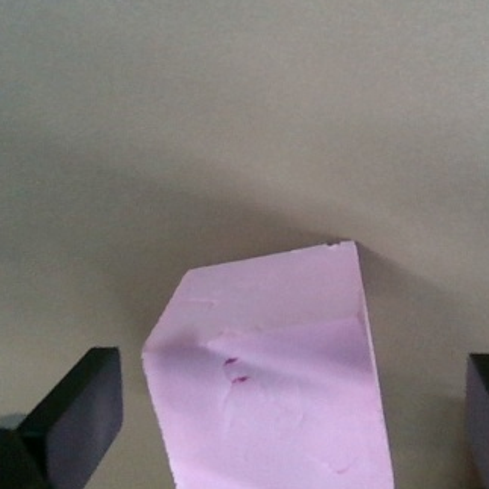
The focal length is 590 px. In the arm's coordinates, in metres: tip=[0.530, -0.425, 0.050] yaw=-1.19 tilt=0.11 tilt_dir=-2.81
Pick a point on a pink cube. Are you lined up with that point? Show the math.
Pink cube: at (271, 391)
Spot straight below the gripper: (294, 382)
Error right in the picture ≈ -0.006 m
Error up in the picture ≈ 0.002 m
Picture right, in the arm's axes = (cos(yaw), sin(yaw)) = (cos(-1.19), sin(-1.19)) = (0.372, -0.928)
Picture up, in the arm's axes = (-sin(yaw), cos(yaw)) = (0.928, 0.372)
Move = error right × picture right + error up × picture up = -0.006 × (0.372, -0.928) + 0.002 × (0.928, 0.372) = (0.000, 0.006) m
Goal = tip + move = (0.530, -0.425) + (0.000, 0.006) = (0.530, -0.419) m
Length of the move = √(0.000² + 0.006²) = 0.006 m
Lined up (within 0.02 m)? 0.006 < 0.02, so yes
